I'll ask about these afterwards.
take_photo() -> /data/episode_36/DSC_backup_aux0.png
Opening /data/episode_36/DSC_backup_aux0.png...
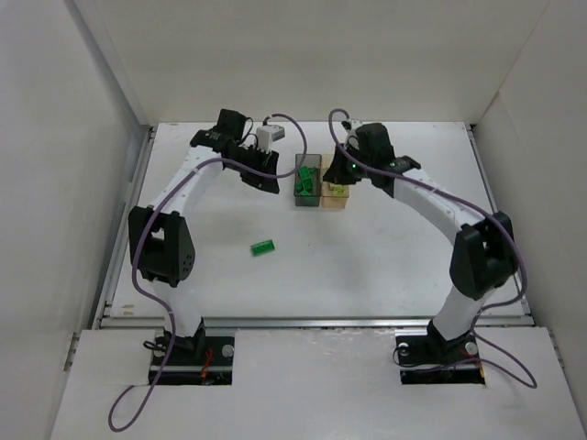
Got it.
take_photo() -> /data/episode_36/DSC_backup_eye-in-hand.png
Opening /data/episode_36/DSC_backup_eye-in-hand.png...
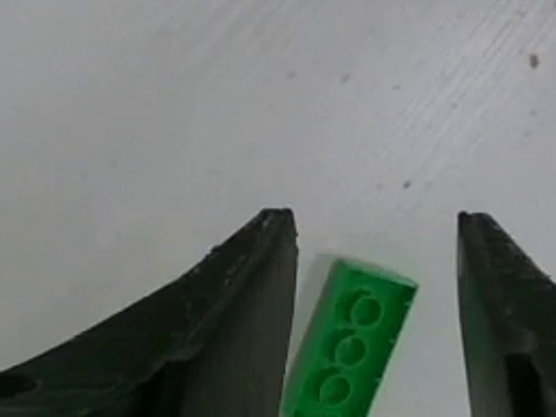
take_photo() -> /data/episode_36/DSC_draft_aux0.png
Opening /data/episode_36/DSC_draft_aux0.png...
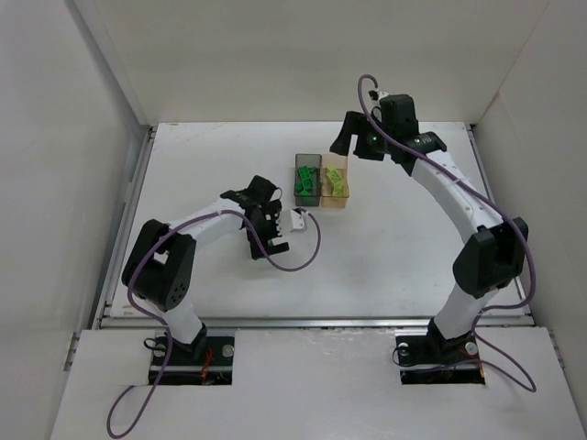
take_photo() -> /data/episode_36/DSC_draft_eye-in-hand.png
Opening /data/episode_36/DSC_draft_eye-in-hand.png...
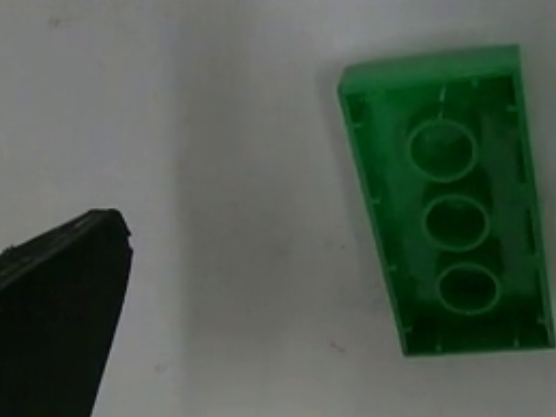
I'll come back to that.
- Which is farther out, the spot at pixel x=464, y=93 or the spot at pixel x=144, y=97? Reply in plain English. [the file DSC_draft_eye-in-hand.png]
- From the camera's viewpoint, the farther of the spot at pixel x=464, y=93 and the spot at pixel x=144, y=97 is the spot at pixel x=144, y=97.
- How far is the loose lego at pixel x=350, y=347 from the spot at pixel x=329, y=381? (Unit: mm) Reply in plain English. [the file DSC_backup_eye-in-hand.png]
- The 3D distance between the loose lego at pixel x=350, y=347 and the spot at pixel x=329, y=381 comes to 15 mm.
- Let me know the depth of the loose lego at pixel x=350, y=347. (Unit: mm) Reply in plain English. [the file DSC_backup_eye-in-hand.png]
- Measured from the camera, the loose lego at pixel x=350, y=347 is 326 mm away.
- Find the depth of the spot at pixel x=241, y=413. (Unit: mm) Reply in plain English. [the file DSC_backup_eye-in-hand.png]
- Relative to the camera, the spot at pixel x=241, y=413 sits at a depth of 110 mm.
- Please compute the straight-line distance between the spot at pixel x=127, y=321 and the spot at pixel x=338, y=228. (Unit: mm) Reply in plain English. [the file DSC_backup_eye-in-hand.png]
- The vector from the spot at pixel x=127, y=321 to the spot at pixel x=338, y=228 has a length of 221 mm.
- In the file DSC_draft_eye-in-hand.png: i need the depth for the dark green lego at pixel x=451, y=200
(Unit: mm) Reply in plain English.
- Seen from the camera, the dark green lego at pixel x=451, y=200 lies at a depth of 157 mm.
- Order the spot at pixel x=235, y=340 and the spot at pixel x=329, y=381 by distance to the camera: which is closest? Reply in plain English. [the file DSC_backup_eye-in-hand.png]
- Depth-wise, of the spot at pixel x=235, y=340 and the spot at pixel x=329, y=381, the nearer is the spot at pixel x=235, y=340.
